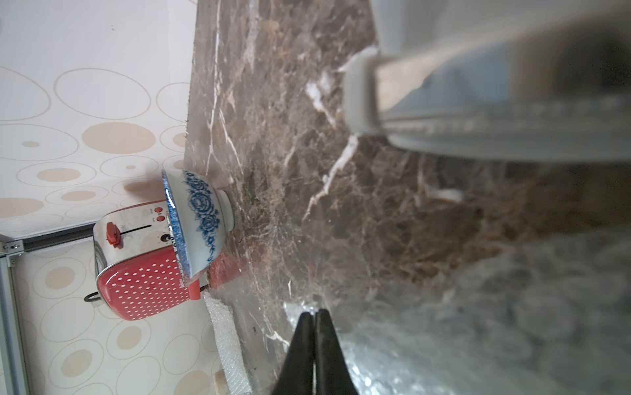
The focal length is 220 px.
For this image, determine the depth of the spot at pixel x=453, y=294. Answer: Close to 7.3 cm.
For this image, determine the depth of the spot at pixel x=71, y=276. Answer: Close to 63.9 cm.
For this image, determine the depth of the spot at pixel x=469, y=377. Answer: Close to 7.3 cm.
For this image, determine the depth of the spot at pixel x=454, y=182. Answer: Close to 6.7 cm.
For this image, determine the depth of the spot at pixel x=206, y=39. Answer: Close to 21.5 cm.
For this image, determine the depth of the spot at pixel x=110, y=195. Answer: Close to 58.1 cm.
